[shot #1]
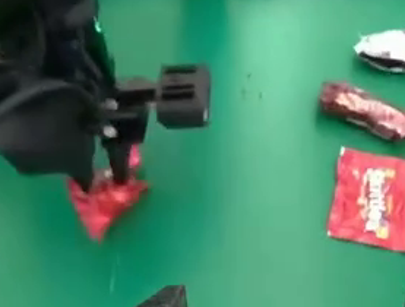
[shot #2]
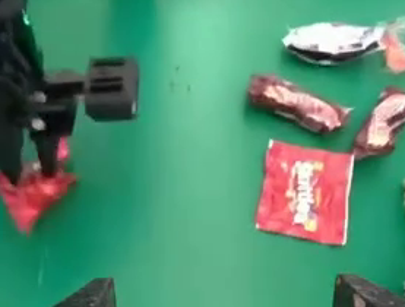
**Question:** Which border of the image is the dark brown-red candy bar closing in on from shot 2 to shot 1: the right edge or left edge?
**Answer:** right edge

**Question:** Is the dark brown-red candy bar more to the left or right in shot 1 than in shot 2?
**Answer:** right

